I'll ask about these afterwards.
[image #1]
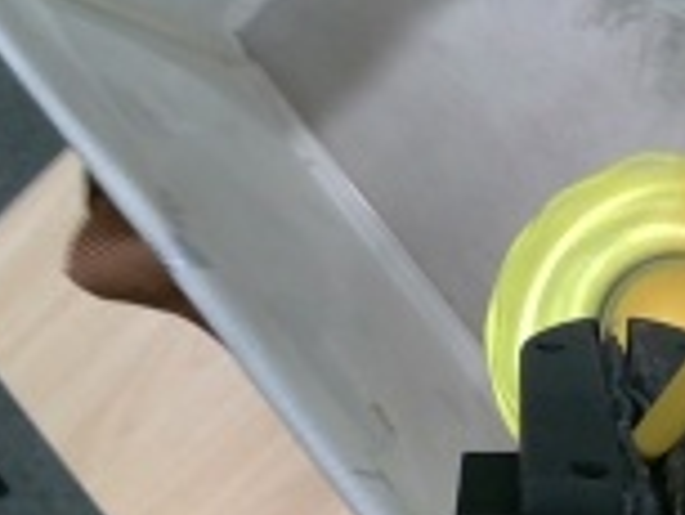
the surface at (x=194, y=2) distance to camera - 41.5cm
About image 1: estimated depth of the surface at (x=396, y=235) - 42.2cm
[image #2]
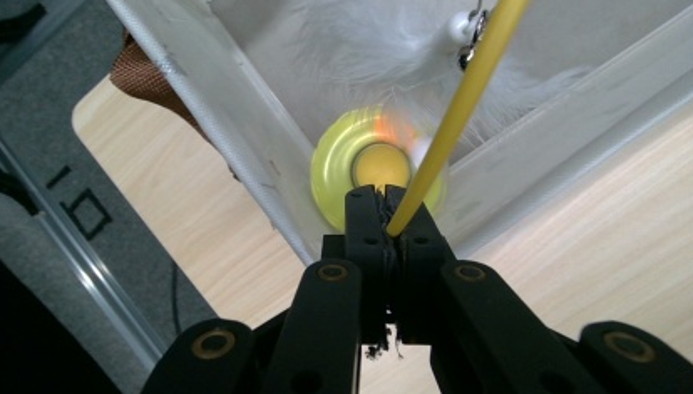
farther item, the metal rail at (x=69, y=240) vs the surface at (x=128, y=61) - The metal rail at (x=69, y=240)
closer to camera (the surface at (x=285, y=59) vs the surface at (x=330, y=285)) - The surface at (x=330, y=285)
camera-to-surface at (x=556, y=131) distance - 22.6cm
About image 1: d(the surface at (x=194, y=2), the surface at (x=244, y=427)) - 18.1cm
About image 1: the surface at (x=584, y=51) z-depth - 39.5cm
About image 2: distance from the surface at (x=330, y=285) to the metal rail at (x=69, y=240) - 129.8cm
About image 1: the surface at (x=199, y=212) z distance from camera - 27.2cm
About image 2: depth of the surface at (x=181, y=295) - 106.1cm
